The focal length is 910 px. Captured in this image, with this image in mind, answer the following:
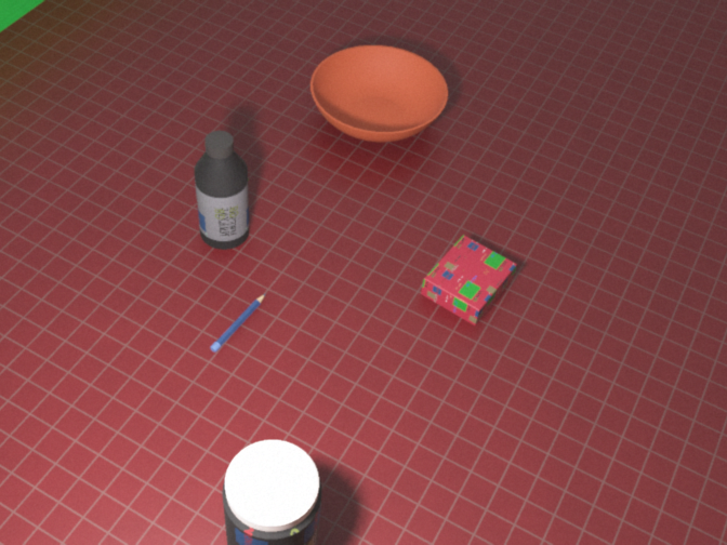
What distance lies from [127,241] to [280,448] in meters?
0.405

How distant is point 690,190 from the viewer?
1165 millimetres

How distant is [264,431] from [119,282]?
0.251 metres

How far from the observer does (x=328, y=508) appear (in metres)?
0.853

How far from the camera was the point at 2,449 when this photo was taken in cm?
86.4

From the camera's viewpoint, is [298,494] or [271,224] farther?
[271,224]

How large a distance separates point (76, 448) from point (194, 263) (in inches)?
10.06

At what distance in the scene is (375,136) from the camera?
1.127m

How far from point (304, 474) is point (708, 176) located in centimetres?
72.5

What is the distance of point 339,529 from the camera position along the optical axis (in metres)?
0.841

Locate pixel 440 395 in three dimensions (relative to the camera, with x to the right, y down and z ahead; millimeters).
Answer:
(80, 127, 942)

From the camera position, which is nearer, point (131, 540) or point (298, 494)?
point (298, 494)

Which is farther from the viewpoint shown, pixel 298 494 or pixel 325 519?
pixel 325 519

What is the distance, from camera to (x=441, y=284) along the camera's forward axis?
3.279ft

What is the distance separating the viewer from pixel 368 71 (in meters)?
1.241

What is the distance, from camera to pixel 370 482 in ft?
2.864

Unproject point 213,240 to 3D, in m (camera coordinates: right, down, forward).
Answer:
(-0.172, -0.037, 1.036)

